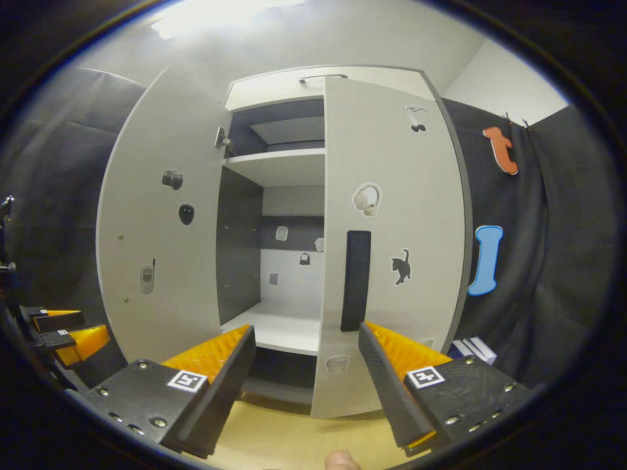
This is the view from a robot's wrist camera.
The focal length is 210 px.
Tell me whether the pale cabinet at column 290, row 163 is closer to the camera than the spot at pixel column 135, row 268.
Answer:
No
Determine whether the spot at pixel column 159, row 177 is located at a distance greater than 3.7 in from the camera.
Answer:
Yes
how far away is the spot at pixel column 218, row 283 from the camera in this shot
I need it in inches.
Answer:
16.6 in
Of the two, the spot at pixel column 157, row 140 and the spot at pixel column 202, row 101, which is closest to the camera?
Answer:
The spot at pixel column 157, row 140
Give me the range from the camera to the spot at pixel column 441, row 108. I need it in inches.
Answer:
12.3 in
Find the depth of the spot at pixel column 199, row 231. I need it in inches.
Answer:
13.6 in
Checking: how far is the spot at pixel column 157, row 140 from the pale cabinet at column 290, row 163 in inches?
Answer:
11.2 in
